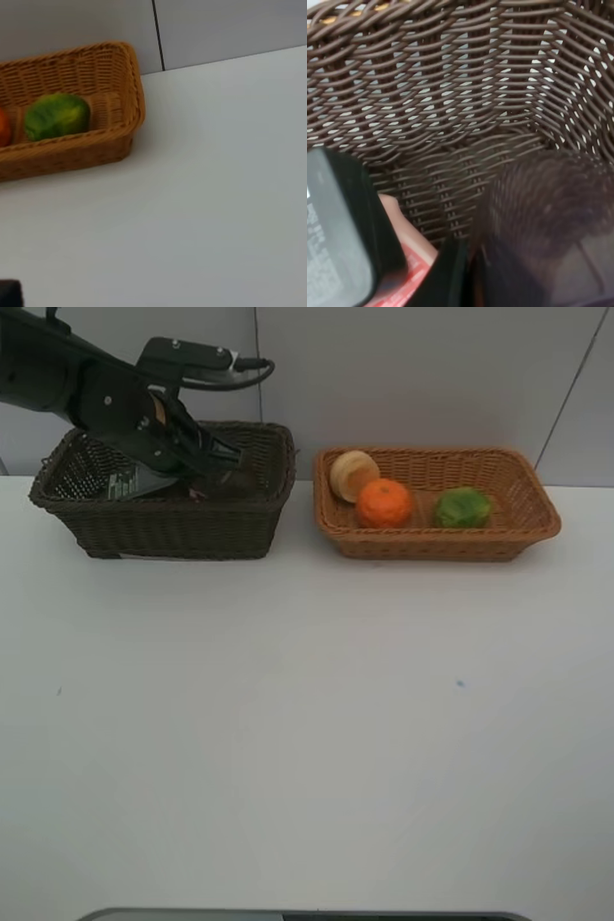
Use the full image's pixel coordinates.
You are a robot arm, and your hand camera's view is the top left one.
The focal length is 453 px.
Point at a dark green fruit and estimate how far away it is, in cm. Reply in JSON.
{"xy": [57, 115], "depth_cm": 52.8}
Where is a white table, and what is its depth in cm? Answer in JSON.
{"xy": [232, 194], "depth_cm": 49.9}
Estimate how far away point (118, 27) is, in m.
0.63
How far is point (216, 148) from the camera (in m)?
0.56
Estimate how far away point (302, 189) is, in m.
0.49
